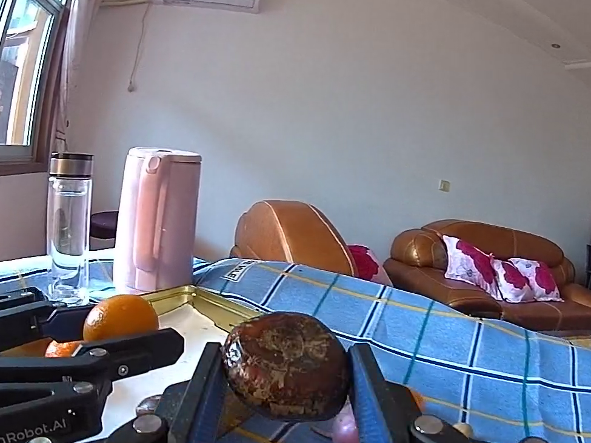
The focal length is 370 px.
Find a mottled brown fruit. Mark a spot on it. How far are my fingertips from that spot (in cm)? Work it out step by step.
Where the fingertips would meet: pixel (287, 359), depth ~ 12.9 cm
Mottled brown fruit: pixel (285, 365), depth ~ 10.1 cm
Forward = object depth - fingertip depth = 10.1 - 12.9 = -2.8 cm
Right of the fingertips ~ -0.1 cm
Down from the fingertips ~ -0.6 cm
Distance = sqrt(forward**2 + right**2 + down**2) = sqrt((-2.8)**2 + (-0.1)**2 + (-0.6)**2) = 2.9 cm
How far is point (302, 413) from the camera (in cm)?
9.7
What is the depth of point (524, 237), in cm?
280.6
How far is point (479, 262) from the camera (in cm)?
232.5
